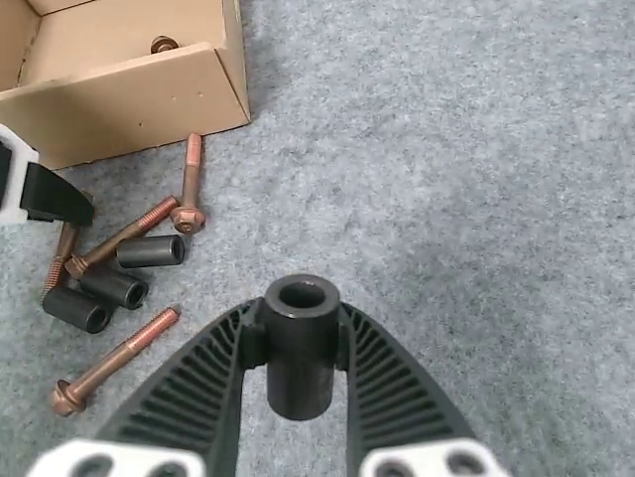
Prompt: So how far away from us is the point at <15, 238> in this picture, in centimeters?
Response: 29.9 centimetres

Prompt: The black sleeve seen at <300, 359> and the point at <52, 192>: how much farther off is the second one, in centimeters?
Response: 10.3 centimetres

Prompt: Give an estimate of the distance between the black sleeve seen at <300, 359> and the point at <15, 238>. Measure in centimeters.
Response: 27.4 centimetres

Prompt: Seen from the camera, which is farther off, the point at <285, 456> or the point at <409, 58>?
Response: The point at <409, 58>

